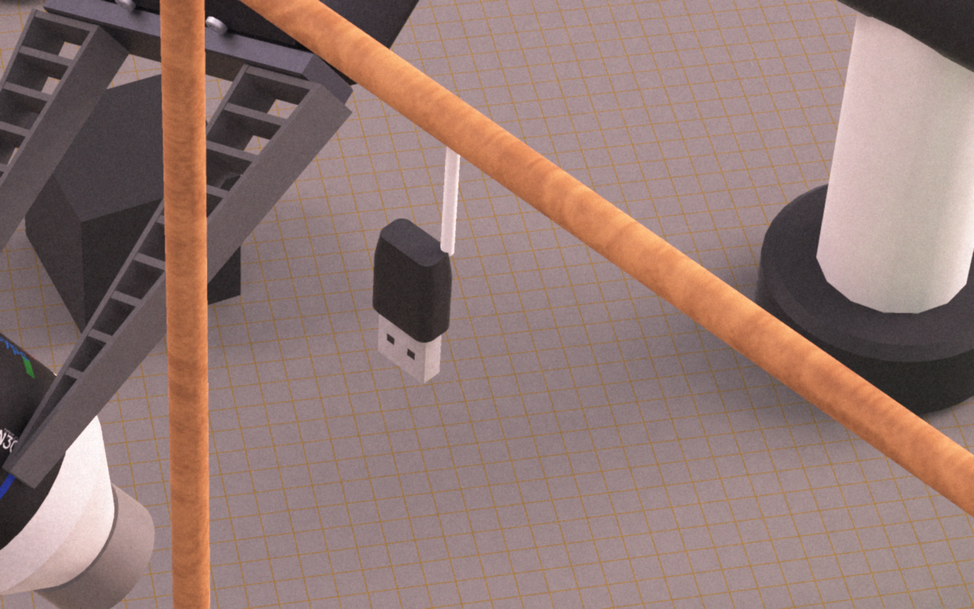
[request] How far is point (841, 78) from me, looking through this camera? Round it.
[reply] 132 cm.
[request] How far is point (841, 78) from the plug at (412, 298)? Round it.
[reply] 72 cm.
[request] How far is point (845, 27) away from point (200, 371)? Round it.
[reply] 67 cm.
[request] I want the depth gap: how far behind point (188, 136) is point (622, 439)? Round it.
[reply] 52 cm.
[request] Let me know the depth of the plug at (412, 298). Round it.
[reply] 62 cm.
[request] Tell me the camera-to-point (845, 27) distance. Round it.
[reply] 134 cm.
